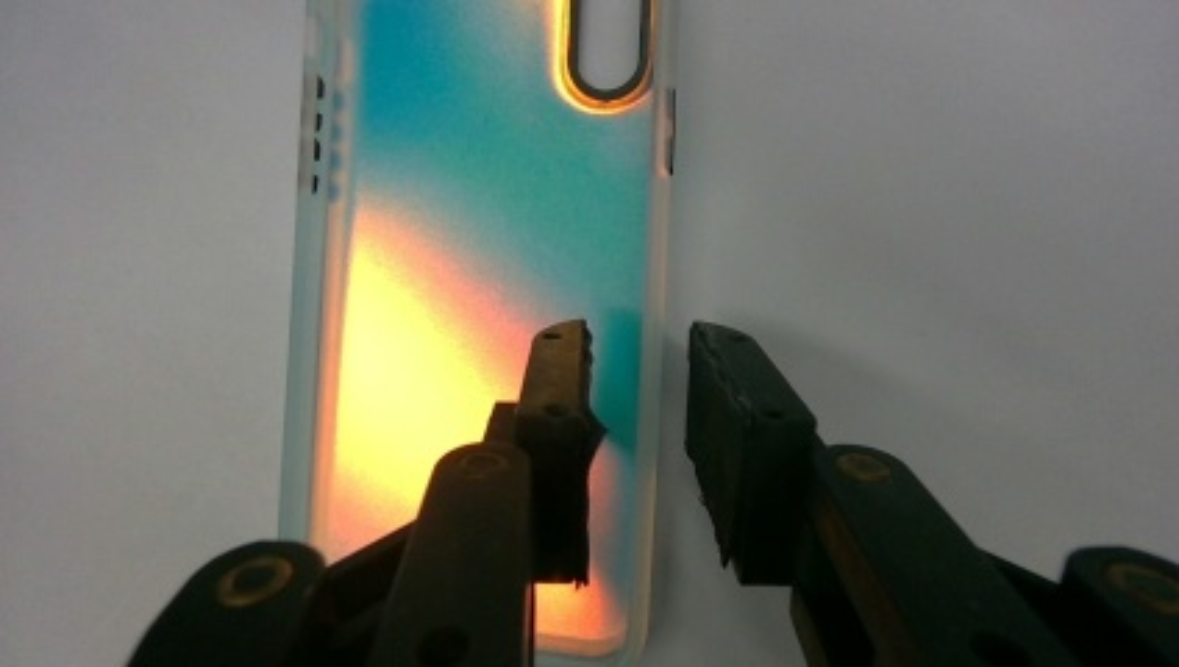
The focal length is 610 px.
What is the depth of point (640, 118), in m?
0.118
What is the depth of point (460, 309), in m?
0.124
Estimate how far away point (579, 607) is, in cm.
12.0
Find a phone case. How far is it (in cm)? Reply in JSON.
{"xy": [485, 168], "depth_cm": 12.3}
